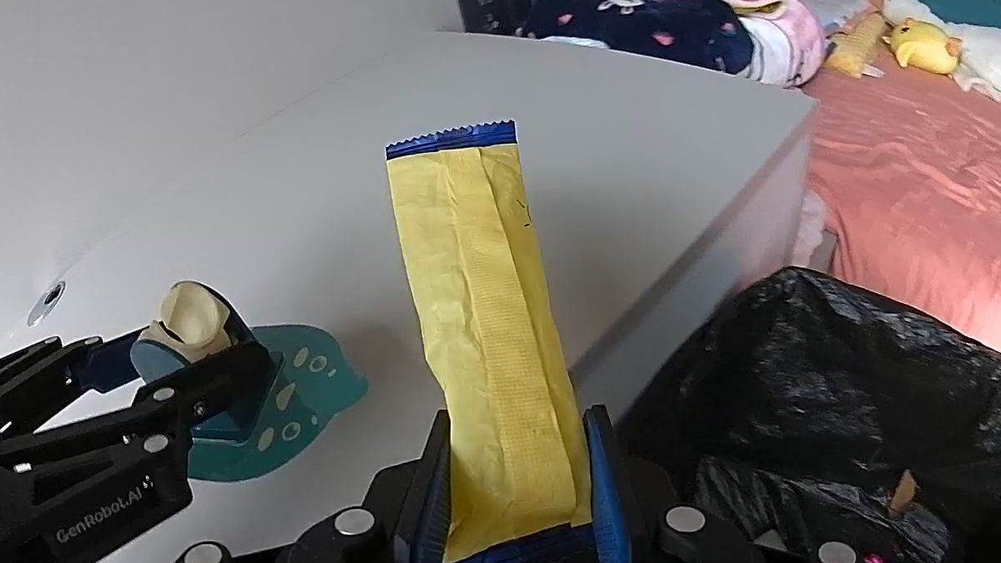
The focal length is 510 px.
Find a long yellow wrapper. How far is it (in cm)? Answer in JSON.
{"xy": [461, 208], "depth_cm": 14.7}
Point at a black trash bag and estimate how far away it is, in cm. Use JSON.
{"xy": [789, 414], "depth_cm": 36.3}
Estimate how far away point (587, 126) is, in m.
0.338
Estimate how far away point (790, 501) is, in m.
0.390
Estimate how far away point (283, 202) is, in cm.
35.4
